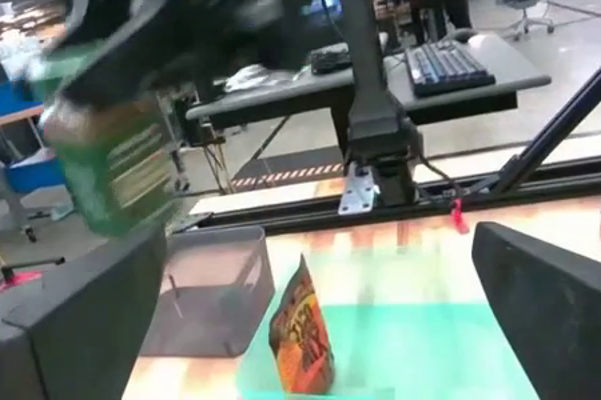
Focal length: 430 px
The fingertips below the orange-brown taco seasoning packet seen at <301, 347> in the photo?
No.

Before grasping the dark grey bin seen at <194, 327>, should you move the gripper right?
No

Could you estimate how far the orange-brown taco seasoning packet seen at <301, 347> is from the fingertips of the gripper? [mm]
It's 281 millimeters.

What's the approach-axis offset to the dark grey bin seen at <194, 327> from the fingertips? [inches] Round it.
Around 11 inches forward.

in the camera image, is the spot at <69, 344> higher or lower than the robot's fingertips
The spot at <69, 344> is lower in the camera image.

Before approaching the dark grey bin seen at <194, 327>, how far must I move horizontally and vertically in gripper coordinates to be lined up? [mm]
Shift 104 millimeters left and 259 millimeters down.

